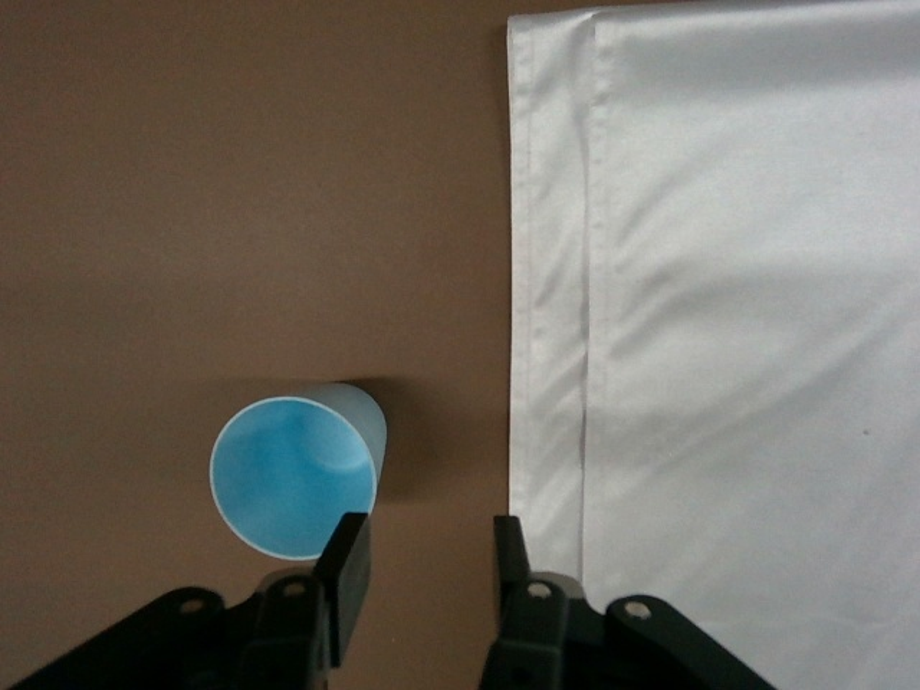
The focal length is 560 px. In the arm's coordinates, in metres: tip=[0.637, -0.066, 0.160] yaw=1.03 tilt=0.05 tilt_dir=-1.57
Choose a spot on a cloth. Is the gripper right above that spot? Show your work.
Cloth: pixel (716, 157)
Spot straight below the gripper: (459, 426)
Error right in the picture ≈ 0.141 m
Error up in the picture ≈ 0.148 m
Picture right, in the arm's axes = (cos(yaw), sin(yaw)) = (cos(1.03), sin(1.03)) = (0.515, 0.857)
Picture up, in the arm's axes = (-sin(yaw), cos(yaw)) = (-0.857, 0.515)
Move = error right × picture right + error up × picture up = 0.141 × (0.515, 0.857) + 0.148 × (-0.857, 0.515) = (-0.054, 0.197) m
New position = tip + move = (0.637, -0.066) + (-0.054, 0.197) = (0.583, 0.131) m
Length of the move = √((-0.054)² + 0.197²) = 0.204 m
Lined up (within 0.02 m)? 0.204 ≥ 0.02, so no
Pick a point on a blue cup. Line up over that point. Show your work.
Blue cup: pixel (295, 459)
Spot straight below the gripper: (459, 426)
Error right in the picture ≈ -0.095 m
Error up in the picture ≈ -0.017 m
Picture right, in the arm's axes = (cos(yaw), sin(yaw)) = (cos(1.03), sin(1.03)) = (0.515, 0.857)
Picture up, in the arm's axes = (-sin(yaw), cos(yaw)) = (-0.857, 0.515)
Move = error right × picture right + error up × picture up = -0.095 × (0.515, 0.857) + (-0.017) × (-0.857, 0.515) = (-0.034, -0.090) m
New position = tip + move = (0.637, -0.066) + (-0.034, -0.090) = (0.603, -0.156) m
Length of the move = √((-0.034)² + (-0.090)²) = 0.096 m
Lined up to begin with (within 0.02 m)? 0.096 ≥ 0.02, so no
